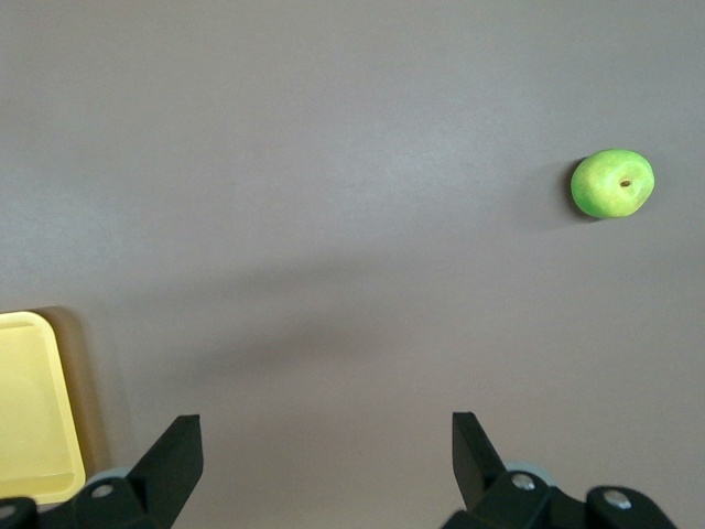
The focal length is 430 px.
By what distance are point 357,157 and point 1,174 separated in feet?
1.510

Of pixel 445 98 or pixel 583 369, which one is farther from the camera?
pixel 583 369

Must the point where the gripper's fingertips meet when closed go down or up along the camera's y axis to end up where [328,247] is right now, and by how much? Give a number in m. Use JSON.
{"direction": "up", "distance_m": 0.084}

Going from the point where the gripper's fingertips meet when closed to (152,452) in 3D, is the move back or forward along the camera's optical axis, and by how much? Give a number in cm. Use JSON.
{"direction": "back", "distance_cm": 4.1}

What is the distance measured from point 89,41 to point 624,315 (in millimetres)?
767

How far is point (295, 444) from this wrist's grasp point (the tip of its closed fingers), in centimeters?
47.0

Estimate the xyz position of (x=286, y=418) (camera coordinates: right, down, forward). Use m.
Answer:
(-0.094, 0.209, 0.583)

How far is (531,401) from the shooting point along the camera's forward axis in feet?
1.890

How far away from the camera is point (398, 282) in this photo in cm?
55.7

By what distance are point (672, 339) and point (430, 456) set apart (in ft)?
1.181

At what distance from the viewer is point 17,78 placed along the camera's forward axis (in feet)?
1.742

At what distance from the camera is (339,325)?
0.565 meters

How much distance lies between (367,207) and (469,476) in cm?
44.2

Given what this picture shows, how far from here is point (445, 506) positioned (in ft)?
1.962

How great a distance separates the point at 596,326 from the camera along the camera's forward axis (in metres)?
0.561

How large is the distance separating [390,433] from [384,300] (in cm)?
18.7

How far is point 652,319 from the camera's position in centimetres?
55.8

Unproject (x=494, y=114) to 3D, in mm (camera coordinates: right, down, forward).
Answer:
(173, -189, 528)

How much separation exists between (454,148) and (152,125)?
38.2 cm

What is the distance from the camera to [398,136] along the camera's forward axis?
533mm

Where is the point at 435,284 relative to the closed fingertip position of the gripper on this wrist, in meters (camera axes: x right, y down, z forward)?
(0.116, -0.035, 0.393)

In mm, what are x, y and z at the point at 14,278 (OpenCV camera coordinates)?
(-453, 16, 562)

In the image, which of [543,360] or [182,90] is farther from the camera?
[543,360]

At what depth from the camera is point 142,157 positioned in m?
0.541
